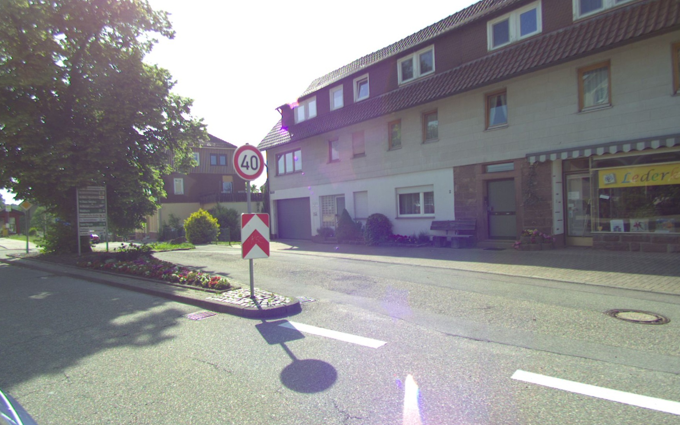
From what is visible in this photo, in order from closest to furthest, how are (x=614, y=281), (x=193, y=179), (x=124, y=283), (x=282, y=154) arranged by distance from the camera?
(x=614, y=281), (x=124, y=283), (x=282, y=154), (x=193, y=179)

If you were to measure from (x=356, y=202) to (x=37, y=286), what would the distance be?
12727mm

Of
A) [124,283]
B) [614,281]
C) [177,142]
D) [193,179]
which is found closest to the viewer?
[614,281]

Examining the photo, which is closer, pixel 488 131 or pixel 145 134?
pixel 488 131

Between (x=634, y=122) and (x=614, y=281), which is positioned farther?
(x=634, y=122)

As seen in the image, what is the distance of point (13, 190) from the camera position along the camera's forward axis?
16.7 metres

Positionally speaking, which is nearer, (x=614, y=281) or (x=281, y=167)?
(x=614, y=281)

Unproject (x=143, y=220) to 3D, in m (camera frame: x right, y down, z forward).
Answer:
(-8.81, 0.33, 16.98)

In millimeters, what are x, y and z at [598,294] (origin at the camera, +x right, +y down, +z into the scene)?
(4265, 1316, 6650)

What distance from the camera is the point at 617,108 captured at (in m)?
11.0

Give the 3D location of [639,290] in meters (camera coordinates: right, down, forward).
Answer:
(5.03, 1.28, 6.82)

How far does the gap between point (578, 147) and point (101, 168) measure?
1602 cm

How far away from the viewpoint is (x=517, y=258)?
434 inches

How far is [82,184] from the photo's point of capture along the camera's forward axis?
1343cm

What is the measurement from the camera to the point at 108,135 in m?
13.9

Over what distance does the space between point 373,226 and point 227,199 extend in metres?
29.2

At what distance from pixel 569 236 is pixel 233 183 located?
41078 mm

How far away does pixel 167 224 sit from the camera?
42927 mm

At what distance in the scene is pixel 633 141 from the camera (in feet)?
34.5

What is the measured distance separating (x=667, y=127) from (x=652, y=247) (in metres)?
2.95

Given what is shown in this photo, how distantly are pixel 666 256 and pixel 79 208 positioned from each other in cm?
1845

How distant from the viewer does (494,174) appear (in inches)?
534

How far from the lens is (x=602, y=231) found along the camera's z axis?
1384 centimetres
